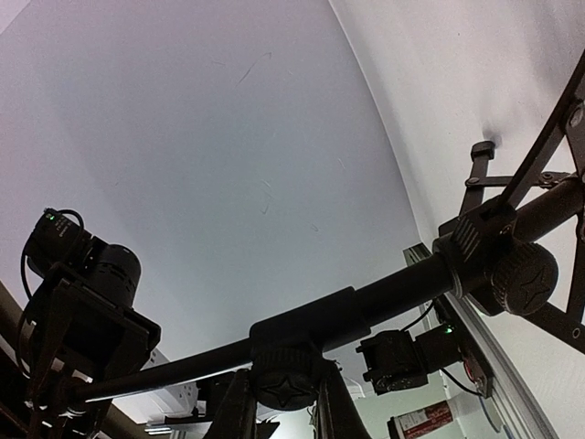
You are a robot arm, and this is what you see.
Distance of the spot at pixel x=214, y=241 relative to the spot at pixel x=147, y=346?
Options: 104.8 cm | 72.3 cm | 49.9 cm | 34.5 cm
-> 34.5 cm
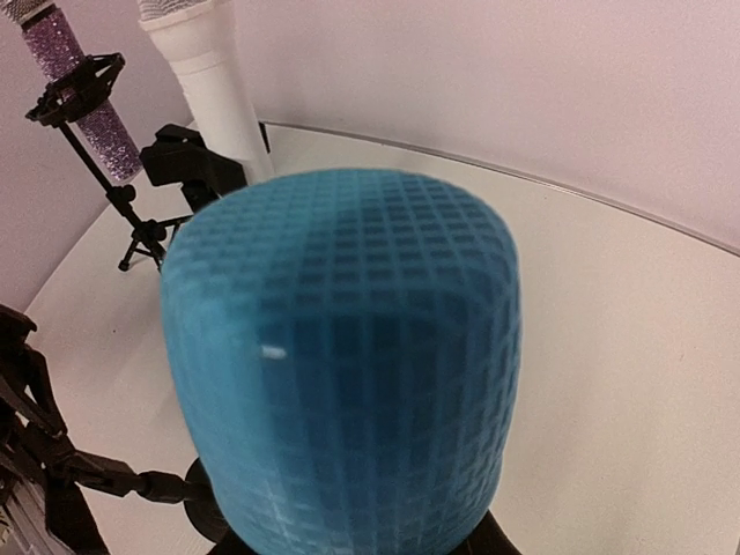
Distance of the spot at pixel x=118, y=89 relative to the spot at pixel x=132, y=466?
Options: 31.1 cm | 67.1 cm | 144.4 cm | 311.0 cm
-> 67.1 cm
